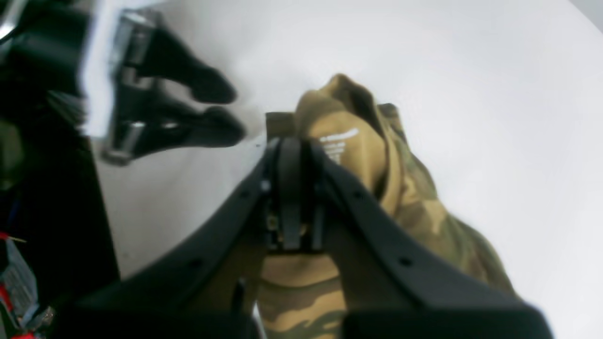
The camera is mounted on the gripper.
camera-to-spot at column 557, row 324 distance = 20.5 cm
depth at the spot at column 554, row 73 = 27.6 cm
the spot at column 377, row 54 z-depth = 30.9 cm
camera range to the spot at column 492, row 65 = 28.9 cm
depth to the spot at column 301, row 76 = 30.6 cm
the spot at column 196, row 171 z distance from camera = 27.9 cm
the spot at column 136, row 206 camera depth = 26.9 cm
